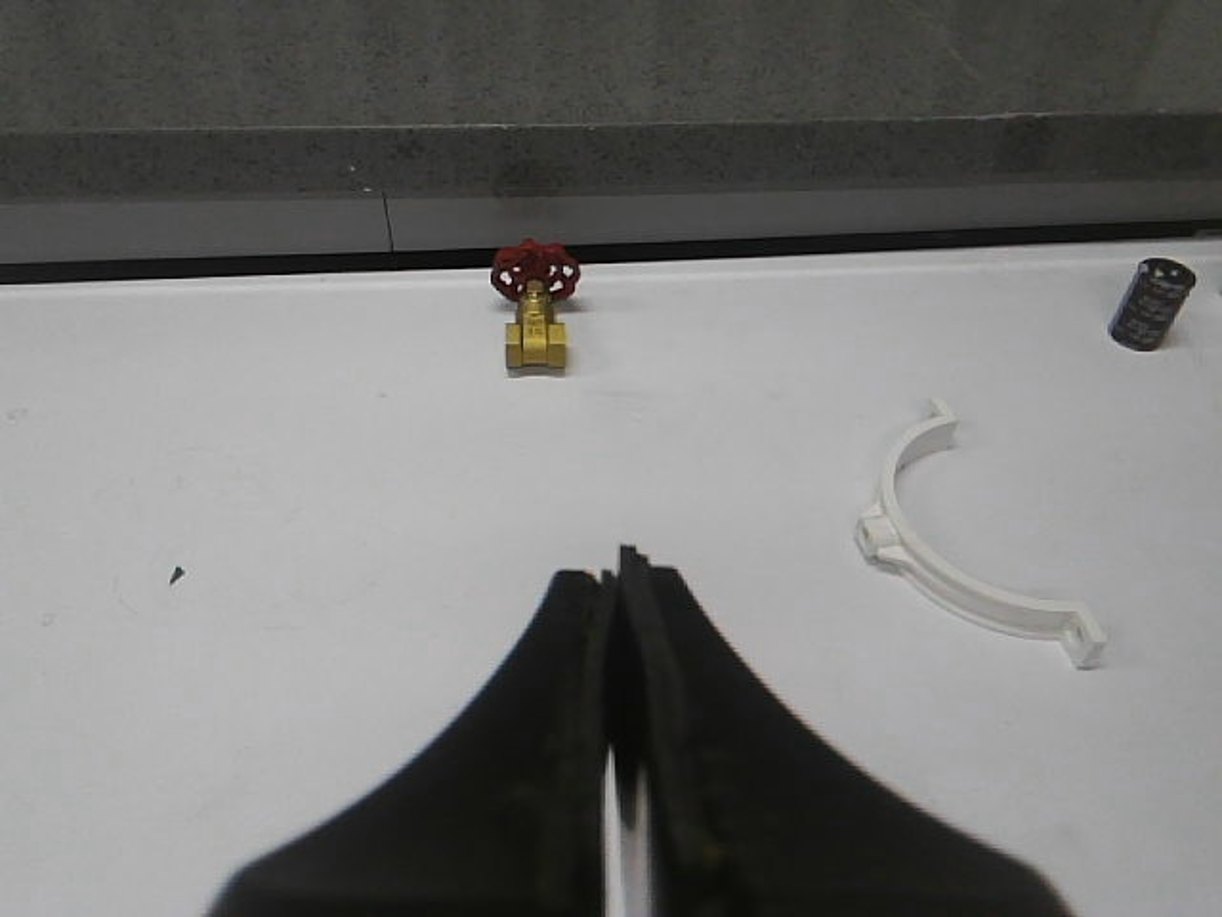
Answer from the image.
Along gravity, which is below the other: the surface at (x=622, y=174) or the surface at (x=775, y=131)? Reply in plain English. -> Of the surface at (x=622, y=174) and the surface at (x=775, y=131), the surface at (x=622, y=174) is lower.
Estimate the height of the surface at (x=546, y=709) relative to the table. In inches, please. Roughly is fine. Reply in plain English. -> Measured up from the table, the surface at (x=546, y=709) is at 10 inches.
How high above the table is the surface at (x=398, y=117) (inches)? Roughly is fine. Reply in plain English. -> The surface at (x=398, y=117) is 4 inches above the table.
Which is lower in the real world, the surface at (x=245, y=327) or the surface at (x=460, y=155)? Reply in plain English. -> The one that's lower is the surface at (x=245, y=327).
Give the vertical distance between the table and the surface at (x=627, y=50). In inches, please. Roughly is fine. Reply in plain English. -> The surface at (x=627, y=50) is 4 inches above the table.
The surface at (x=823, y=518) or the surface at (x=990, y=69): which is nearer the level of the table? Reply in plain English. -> The one that's lower is the surface at (x=823, y=518).
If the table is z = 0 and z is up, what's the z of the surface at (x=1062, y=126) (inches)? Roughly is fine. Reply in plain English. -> Relative to the table, the height of the surface at (x=1062, y=126) is 4 inches.
